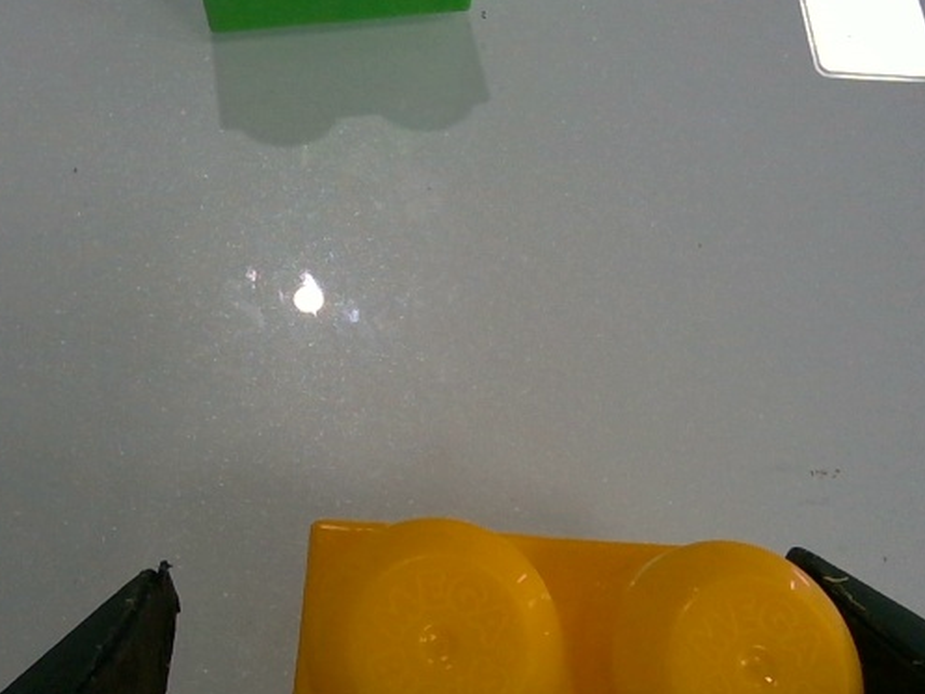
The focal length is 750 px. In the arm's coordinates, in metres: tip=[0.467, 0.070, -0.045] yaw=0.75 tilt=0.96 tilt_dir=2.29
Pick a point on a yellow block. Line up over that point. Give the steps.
Yellow block: at (576, 672)
Going straight down, the gripper lands at: (454, 558)
Offset right in the image ≈ 0.011 m
Offset up in the image ≈ -0.016 m
Image right, in the arm's axes = (cos(yaw), sin(yaw)) = (cos(0.75), sin(0.75)) = (0.732, 0.682)
Image up, in the arm's axes = (-sin(yaw), cos(yaw)) = (-0.682, 0.732)
Move = offset right × image right + offset up × image up = 0.011 × (0.732, 0.682) + (-0.016) × (-0.682, 0.732) = (0.019, -0.004) m
Goal = tip + move = (0.467, 0.070) + (0.019, -0.004) = (0.486, 0.066) m
Distance to move = √(0.019² + (-0.004)²) = 0.019 m
Lined up before moving (within 0.02 m)? 0.019 < 0.02, so yes
